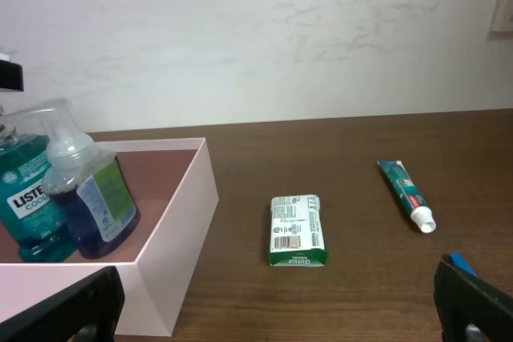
With respect to the blue mouthwash bottle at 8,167, the fingertips show up on the right side of the frame.
Relative to the blue mouthwash bottle at 8,167, the teal toothpaste tube at 391,166 is, in the camera's directions, 41 centimeters to the right, 0 centimeters up and 13 centimeters forward.
